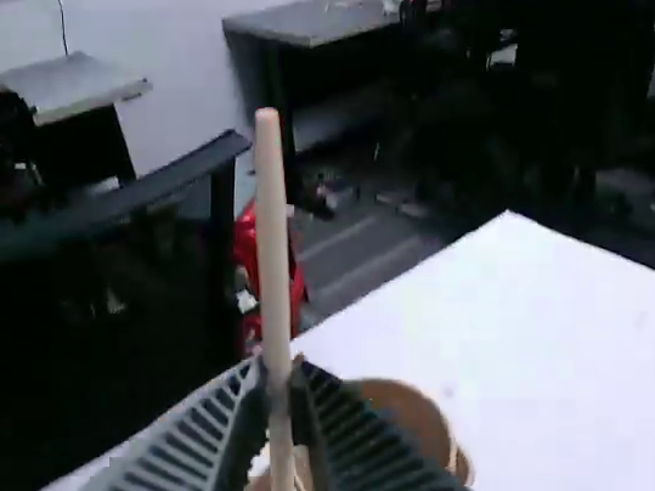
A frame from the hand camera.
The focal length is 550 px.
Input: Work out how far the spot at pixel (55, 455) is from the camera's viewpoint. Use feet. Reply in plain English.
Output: The depth is 2.1ft.
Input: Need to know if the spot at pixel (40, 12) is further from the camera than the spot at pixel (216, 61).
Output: no
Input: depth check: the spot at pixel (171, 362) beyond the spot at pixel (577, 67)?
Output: no
